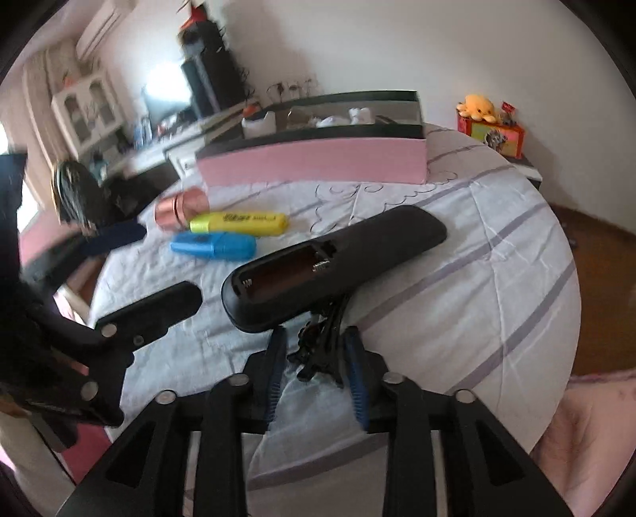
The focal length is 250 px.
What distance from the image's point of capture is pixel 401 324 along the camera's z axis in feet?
0.393

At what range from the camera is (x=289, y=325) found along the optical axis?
0.136 m

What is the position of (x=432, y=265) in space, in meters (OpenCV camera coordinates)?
(0.074, -0.004, 0.139)

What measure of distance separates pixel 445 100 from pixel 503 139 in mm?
355

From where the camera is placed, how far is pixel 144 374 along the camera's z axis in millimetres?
132

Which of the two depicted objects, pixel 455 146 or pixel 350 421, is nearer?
pixel 350 421

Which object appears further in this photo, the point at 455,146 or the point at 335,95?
the point at 335,95

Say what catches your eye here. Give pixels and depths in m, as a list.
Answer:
- black remote control [338,263]: 0.128 m
- round desk [497,255]: 0.130 m
- small copper-pink cylinder [181,207]: 0.217 m

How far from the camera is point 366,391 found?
73 millimetres

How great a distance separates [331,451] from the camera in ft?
0.280

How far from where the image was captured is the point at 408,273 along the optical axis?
0.140m

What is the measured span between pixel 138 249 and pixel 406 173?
313 mm

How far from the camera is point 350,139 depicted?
198mm

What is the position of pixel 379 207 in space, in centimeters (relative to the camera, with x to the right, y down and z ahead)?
(5.4, -5.3, 19.1)

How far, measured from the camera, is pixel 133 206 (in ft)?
4.680

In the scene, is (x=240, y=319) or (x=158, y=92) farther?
(x=158, y=92)

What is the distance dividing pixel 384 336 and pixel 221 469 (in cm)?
9.7

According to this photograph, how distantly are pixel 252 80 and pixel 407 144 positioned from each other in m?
1.415
